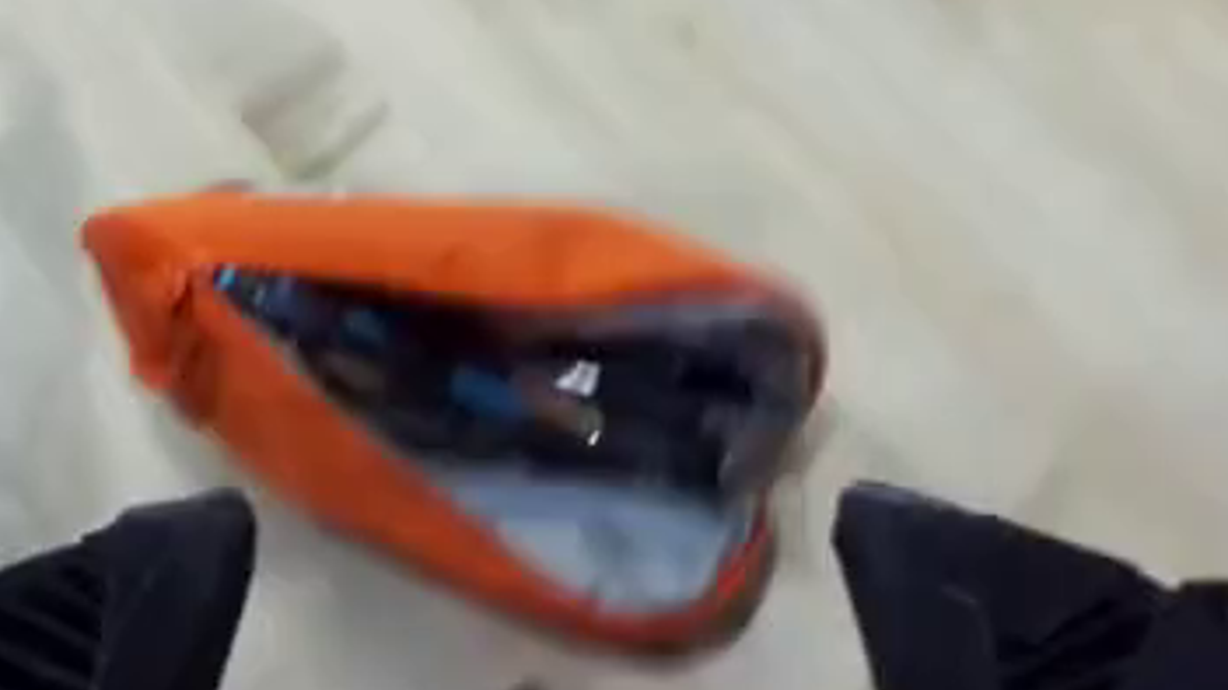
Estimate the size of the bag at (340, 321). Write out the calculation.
Actual size ≈ 22.0 cm
Edges: (88, 221), (764, 491)
Size in pixels = √((764 − 88)² + (491 − 221)²) = 728 px
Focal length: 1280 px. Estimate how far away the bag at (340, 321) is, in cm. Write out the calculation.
Depth = focal length × actual size / size in pixels = 1280 × 22.0 / 728 = 38.7 cm
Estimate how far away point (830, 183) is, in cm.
44.0
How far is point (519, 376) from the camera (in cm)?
38.9
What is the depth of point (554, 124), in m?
0.460
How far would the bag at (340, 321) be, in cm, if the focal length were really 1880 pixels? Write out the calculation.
Depth = focal length × actual size / size in pixels = 1880 × 22.0 / 728 = 56.8 cm
